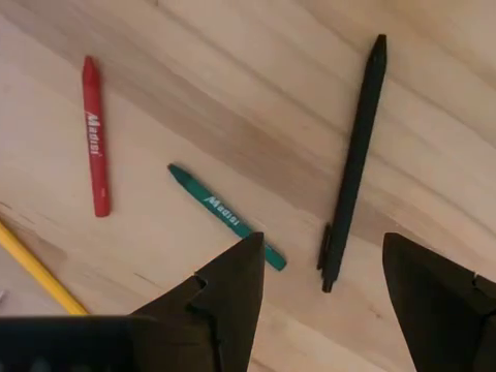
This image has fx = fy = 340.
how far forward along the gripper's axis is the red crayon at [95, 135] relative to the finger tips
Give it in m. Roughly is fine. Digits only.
0.09
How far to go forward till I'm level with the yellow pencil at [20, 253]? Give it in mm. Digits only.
86
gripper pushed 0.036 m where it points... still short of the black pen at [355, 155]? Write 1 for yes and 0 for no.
1
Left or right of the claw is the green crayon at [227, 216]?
left
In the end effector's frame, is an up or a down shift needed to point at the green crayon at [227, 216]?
down
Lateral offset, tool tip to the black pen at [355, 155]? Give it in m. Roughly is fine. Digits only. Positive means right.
+0.02
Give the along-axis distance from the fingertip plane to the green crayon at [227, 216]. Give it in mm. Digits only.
81
